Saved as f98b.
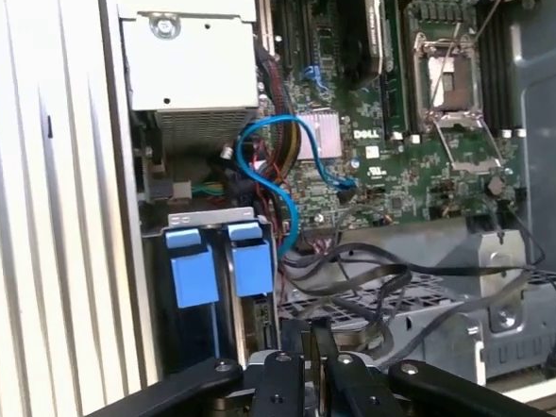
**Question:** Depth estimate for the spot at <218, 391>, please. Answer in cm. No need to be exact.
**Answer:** 10 cm

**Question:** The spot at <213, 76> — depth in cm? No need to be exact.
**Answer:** 19 cm

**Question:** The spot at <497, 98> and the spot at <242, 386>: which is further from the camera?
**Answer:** the spot at <497, 98>

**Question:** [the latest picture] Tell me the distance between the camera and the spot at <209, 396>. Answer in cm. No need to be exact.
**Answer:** 10 cm

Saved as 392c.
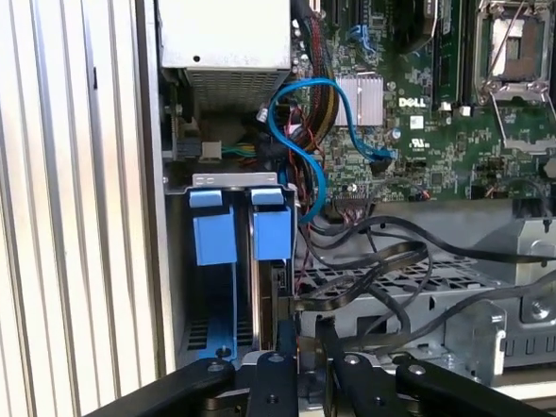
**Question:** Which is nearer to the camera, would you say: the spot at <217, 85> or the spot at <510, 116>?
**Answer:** the spot at <217, 85>

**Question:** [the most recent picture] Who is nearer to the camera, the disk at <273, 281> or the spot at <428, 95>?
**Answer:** the disk at <273, 281>

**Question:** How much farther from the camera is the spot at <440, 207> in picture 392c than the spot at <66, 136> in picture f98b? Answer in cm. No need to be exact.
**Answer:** 6 cm

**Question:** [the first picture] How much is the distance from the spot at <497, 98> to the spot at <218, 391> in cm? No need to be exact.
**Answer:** 43 cm

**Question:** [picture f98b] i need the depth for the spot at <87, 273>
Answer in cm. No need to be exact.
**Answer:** 32 cm

